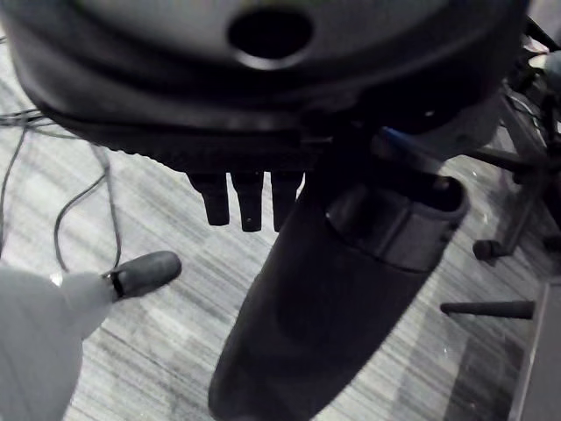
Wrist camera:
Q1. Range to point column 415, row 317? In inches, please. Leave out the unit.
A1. 28.2

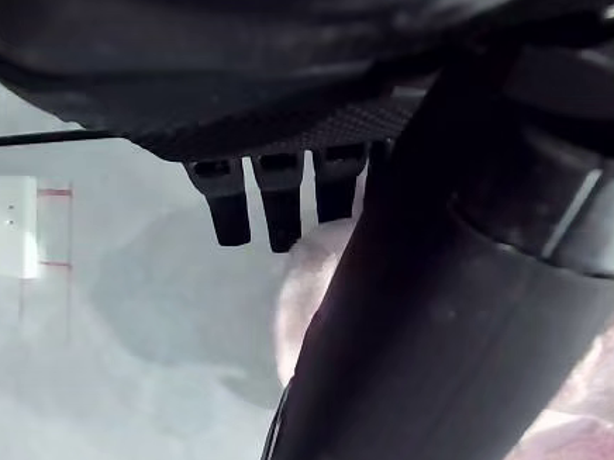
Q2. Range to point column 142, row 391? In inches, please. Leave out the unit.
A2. 11.8

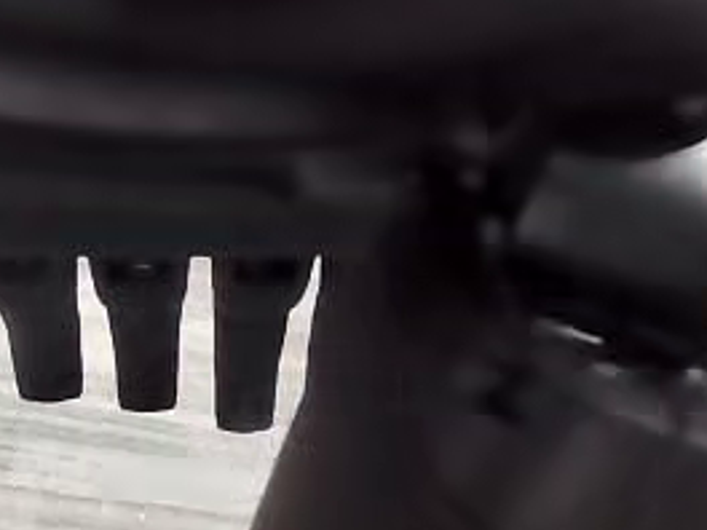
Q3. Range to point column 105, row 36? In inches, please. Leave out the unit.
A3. 2.1

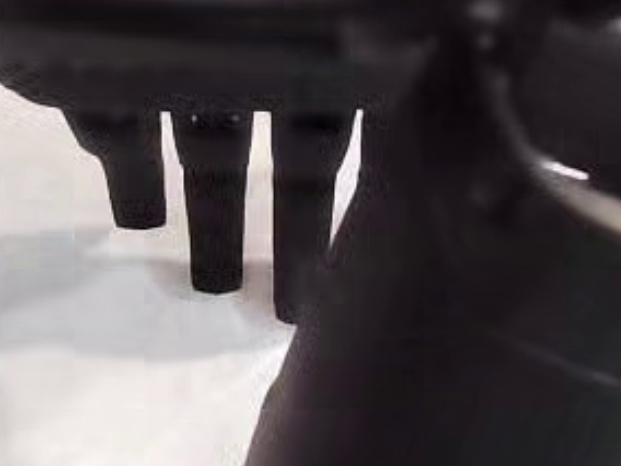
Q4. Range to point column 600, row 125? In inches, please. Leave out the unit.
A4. 2.1

